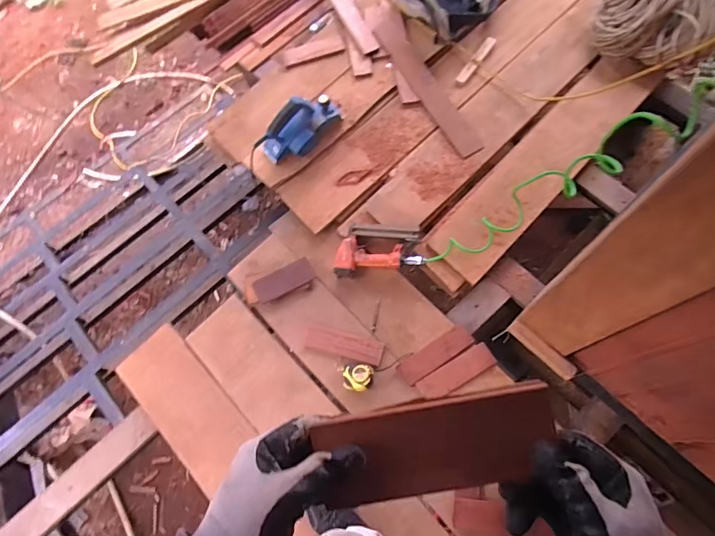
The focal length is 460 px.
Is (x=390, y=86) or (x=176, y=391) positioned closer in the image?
(x=176, y=391)

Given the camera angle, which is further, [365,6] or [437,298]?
[365,6]

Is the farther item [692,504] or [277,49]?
[277,49]

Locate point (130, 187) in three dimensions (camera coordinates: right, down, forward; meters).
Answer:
(-1.078, -0.384, 2.190)

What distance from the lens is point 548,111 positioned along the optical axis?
57.64 inches

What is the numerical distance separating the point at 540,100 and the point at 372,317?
0.887 metres

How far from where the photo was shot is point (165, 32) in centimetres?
166.2

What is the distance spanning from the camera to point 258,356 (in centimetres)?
128.5

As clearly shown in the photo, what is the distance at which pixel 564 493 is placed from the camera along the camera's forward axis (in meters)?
0.320

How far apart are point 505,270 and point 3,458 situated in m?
1.654

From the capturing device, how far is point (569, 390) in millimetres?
1277

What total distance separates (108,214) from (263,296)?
50.65 inches

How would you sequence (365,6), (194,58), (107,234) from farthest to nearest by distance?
1. (194,58)
2. (107,234)
3. (365,6)

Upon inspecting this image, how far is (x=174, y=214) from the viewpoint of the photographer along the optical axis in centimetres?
210.0

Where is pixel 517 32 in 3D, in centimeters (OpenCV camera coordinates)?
(54.9, -80.5, 157.9)

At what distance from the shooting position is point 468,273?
4.259 ft

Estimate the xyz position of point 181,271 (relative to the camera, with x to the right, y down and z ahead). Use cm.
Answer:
(-80.5, 1.7, 211.8)

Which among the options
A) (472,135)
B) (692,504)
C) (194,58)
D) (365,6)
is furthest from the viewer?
(194,58)

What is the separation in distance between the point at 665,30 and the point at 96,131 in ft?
8.287

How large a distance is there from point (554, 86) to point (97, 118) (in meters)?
2.232

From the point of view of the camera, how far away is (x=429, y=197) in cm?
140.0

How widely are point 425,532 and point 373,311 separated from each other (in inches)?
22.47

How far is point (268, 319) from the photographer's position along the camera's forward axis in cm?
132.3
